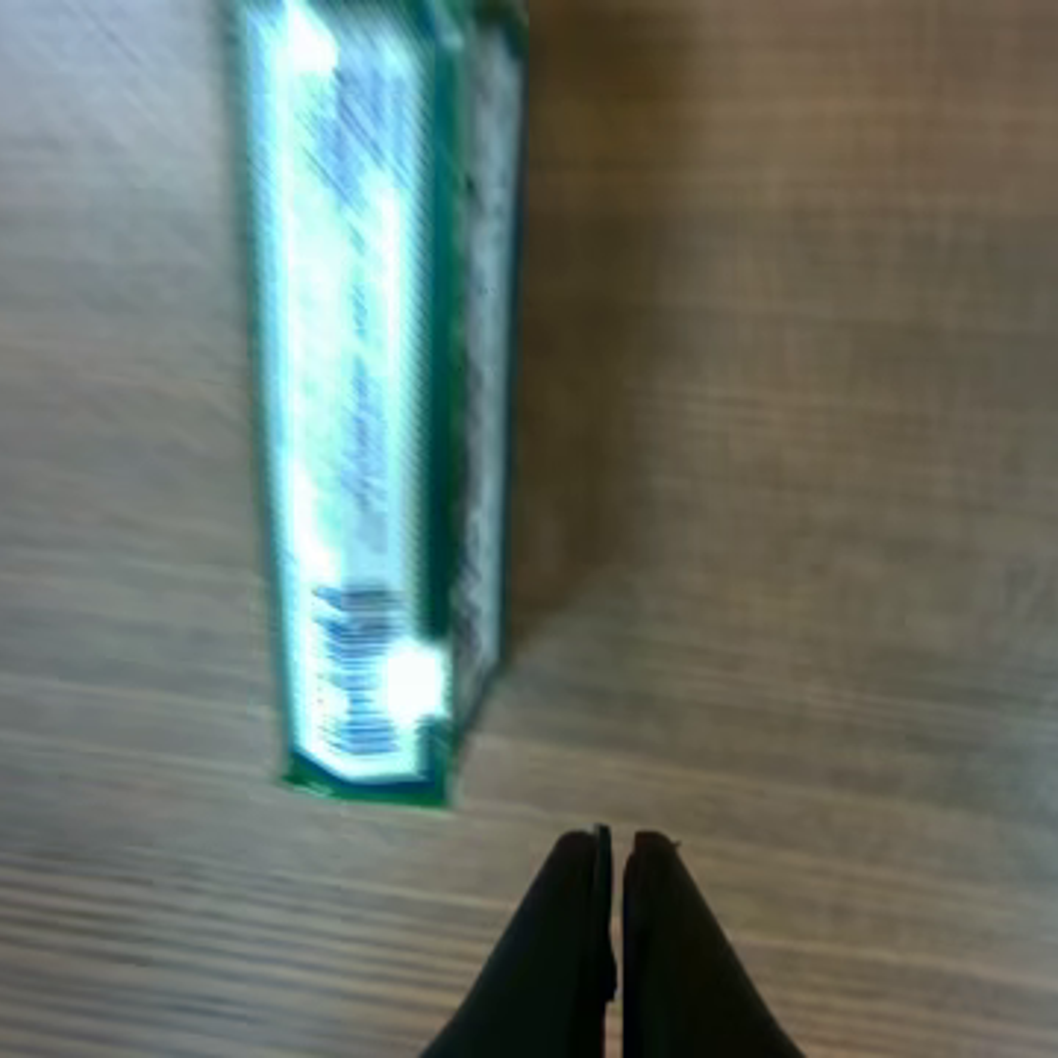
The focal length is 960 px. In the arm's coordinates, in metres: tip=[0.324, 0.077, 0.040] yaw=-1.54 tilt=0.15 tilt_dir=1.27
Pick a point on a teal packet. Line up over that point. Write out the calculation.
Teal packet: at (383, 77)
Spot straight below the gripper: (663, 632)
Error right in the image ≈ -0.025 m
Error up in the image ≈ 0.074 m
Image right, in the arm's axes = (cos(yaw), sin(yaw)) = (cos(-1.54), sin(-1.54)) = (0.031, -1.000)
Image up, in the arm's axes = (-sin(yaw), cos(yaw)) = (1.000, 0.031)
Move = error right × image right + error up × image up = -0.025 × (0.031, -1.000) + 0.074 × (1.000, 0.031) = (0.073, 0.027) m
Target = tip + move = (0.324, 0.077) + (0.073, 0.027) = (0.397, 0.104) m
Distance to move = √(0.073² + 0.027²) = 0.078 m
Already lined up (within 0.02 m)? 0.078 ≥ 0.02, so no
